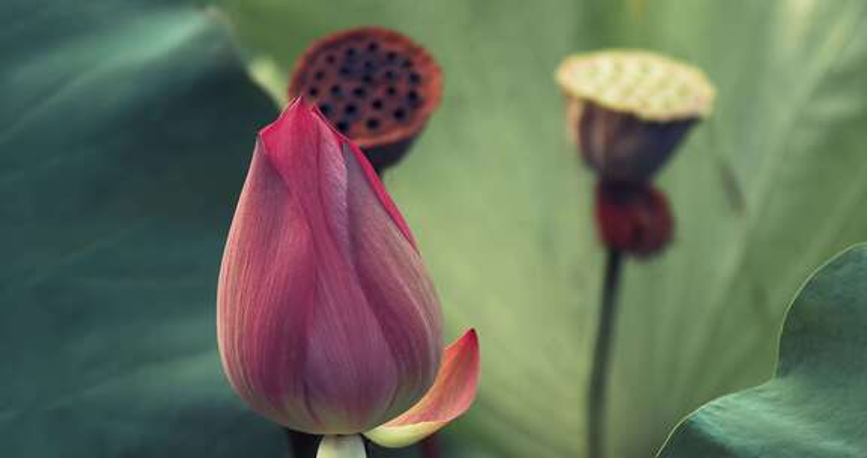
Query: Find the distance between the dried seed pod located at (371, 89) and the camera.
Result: About 99.3 centimeters.
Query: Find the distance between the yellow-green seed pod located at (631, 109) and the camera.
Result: About 109.3 centimeters.
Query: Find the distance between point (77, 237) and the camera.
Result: About 109.4 centimeters.
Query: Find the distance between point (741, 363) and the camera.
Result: About 147.9 centimeters.
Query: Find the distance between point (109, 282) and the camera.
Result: About 110.1 centimeters.
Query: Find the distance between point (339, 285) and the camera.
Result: About 73.7 centimeters.
